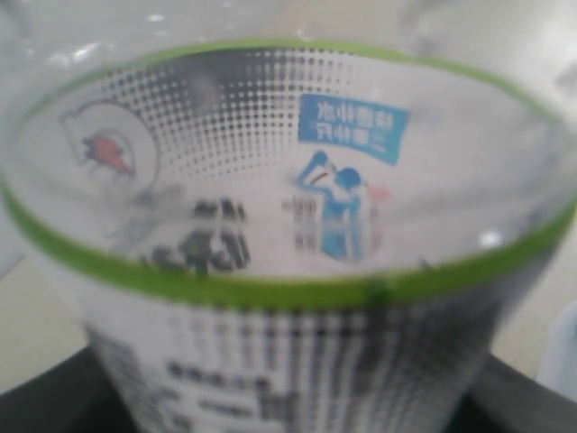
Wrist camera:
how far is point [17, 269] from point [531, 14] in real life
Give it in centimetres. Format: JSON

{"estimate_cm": 42.3}

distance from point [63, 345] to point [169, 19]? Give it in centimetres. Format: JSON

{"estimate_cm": 28.5}

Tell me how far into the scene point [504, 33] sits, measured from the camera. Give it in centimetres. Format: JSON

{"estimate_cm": 35.1}

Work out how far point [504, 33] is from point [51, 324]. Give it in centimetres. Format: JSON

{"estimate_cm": 37.2}

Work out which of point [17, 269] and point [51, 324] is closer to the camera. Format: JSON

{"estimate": "point [51, 324]"}

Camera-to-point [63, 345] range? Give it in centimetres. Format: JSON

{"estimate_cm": 22.7}

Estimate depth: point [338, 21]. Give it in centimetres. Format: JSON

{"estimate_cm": 46.1}

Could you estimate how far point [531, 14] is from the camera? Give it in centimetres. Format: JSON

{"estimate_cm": 36.0}

